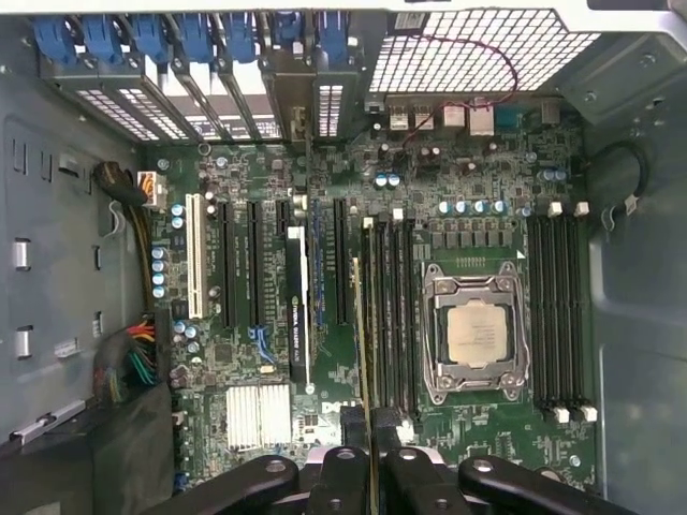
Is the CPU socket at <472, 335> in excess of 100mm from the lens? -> yep
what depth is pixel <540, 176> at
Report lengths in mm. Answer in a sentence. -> Measured from the camera, pixel <540, 176> is 315mm away.
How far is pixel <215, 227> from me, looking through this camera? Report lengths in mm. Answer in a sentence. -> From the look of it, pixel <215, 227> is 305mm from the camera.
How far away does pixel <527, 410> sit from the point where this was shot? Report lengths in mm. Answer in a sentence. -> The distance between the lens and pixel <527, 410> is 315mm.
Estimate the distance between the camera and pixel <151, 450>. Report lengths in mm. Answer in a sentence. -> The scene depth at pixel <151, 450> is 246mm.
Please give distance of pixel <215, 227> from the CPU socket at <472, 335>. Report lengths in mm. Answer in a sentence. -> Pixel <215, 227> and the CPU socket at <472, 335> sit about 201mm from each other.
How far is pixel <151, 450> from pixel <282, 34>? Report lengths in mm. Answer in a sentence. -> Pixel <151, 450> and pixel <282, 34> sit about 235mm from each other.
